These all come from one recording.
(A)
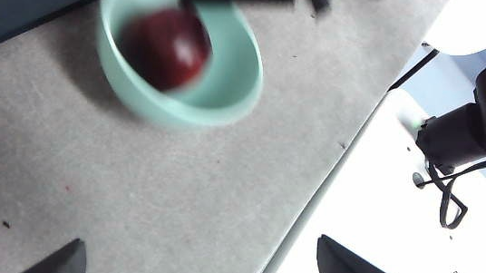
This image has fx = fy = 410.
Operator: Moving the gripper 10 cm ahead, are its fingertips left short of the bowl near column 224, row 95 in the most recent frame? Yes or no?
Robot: yes
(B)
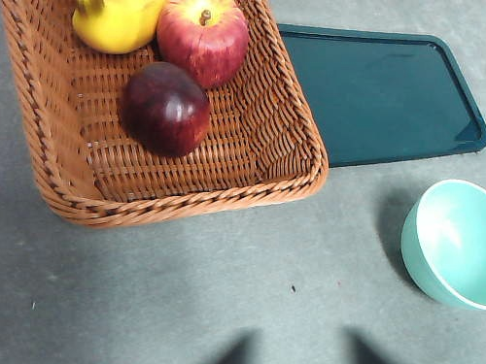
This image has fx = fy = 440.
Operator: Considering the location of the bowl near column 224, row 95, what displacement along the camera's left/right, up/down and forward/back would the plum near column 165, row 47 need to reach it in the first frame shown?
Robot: 4.4 cm to the right, 2.7 cm down and 5.0 cm forward
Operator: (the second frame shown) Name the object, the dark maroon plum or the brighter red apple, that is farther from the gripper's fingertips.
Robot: the brighter red apple
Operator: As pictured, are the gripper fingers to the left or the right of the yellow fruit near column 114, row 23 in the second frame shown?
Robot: right
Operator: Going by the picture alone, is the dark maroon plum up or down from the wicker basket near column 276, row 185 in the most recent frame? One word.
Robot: up
